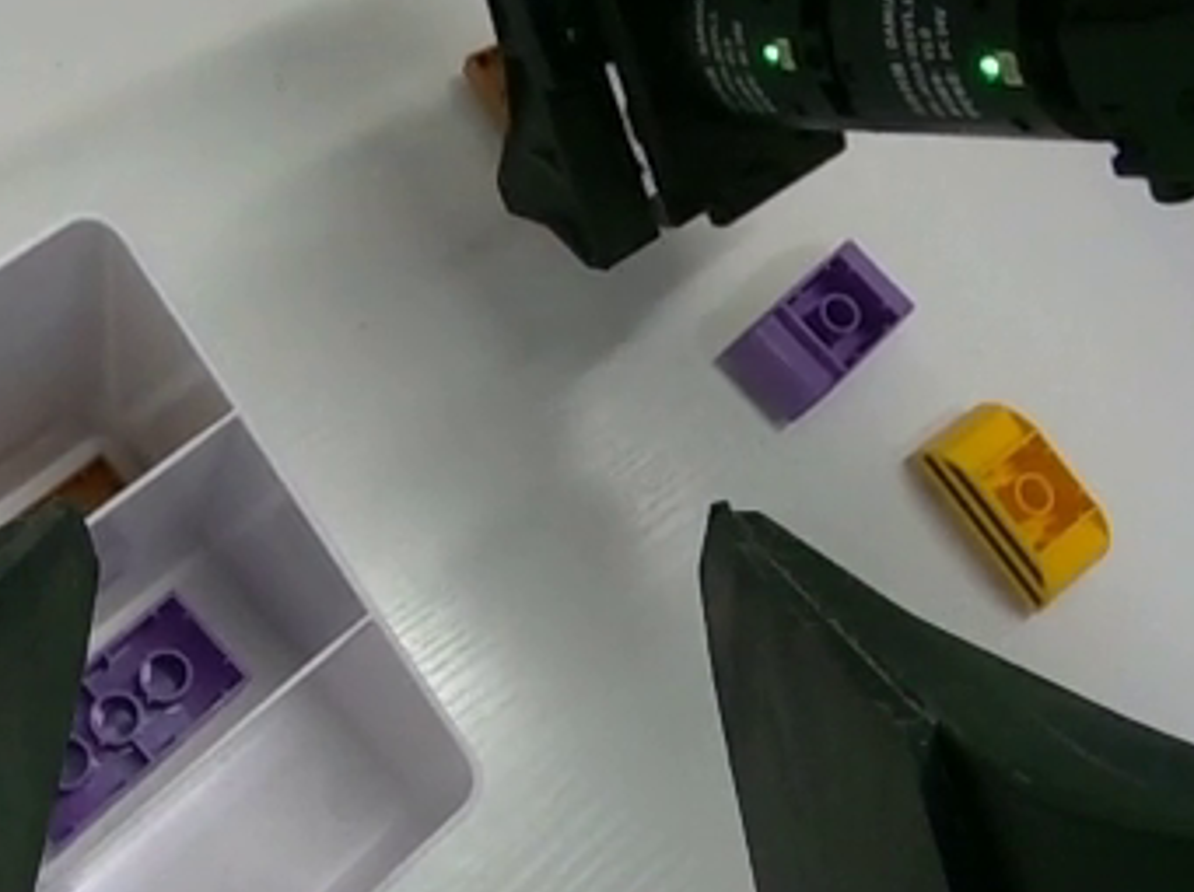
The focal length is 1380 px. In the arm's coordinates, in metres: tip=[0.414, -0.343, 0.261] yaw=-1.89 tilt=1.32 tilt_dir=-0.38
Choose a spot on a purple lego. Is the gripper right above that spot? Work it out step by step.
Purple lego: pixel (817, 334)
Where the gripper would land: (236, 822)
Offset right in the picture ≈ 0.175 m
Offset up in the picture ≈ 0.150 m
Picture right, in the arm's axes = (cos(yaw), sin(yaw)) = (cos(-1.89), sin(-1.89)) = (-0.314, -0.949)
Picture up, in the arm's axes = (-sin(yaw), cos(yaw)) = (0.949, -0.314)
Move = offset right × picture right + offset up × picture up = 0.175 × (-0.314, -0.949) + 0.150 × (0.949, -0.314) = (0.087, -0.213) m
Goal = tip + move = (0.414, -0.343) + (0.087, -0.213) = (0.501, -0.556) m
Distance to move = √(0.087² + (-0.213)²) = 0.230 m
Lined up (within 0.02 m)? 0.230 ≥ 0.02, so no
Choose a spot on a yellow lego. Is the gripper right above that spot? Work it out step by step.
Yellow lego: pixel (996, 473)
Where the gripper would land: (236, 822)
Offset right in the picture ≈ 0.233 m
Offset up in the picture ≈ 0.108 m
Picture right, in the arm's axes = (cos(yaw), sin(yaw)) = (cos(-1.89), sin(-1.89)) = (-0.314, -0.949)
Picture up, in the arm's axes = (-sin(yaw), cos(yaw)) = (0.949, -0.314)
Move = offset right × picture right + offset up × picture up = 0.233 × (-0.314, -0.949) + 0.108 × (0.949, -0.314) = (0.029, -0.255) m
Goal = tip + move = (0.414, -0.343) + (0.029, -0.255) = (0.443, -0.598) m
Distance to move = √(0.029² + (-0.255)²) = 0.257 m
Lined up (within 0.02 m)? 0.257 ≥ 0.02, so no
